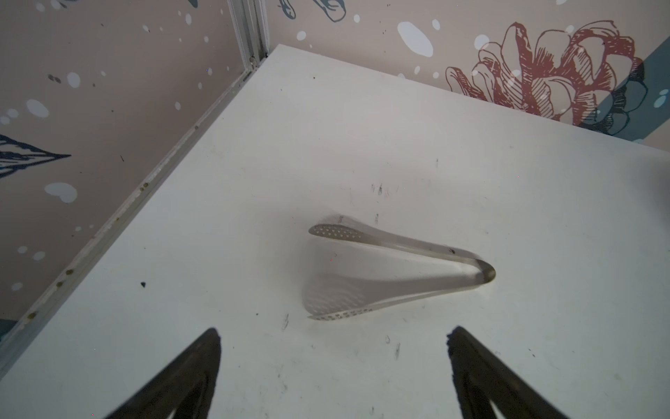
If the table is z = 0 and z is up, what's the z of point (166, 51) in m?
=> 0.050 m
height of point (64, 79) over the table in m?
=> 0.080 m
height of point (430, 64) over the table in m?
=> 0.021 m
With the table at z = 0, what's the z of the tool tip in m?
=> 0.121 m
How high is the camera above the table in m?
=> 0.228 m
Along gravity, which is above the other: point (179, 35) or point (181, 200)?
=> point (179, 35)
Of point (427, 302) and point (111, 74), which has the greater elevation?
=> point (111, 74)
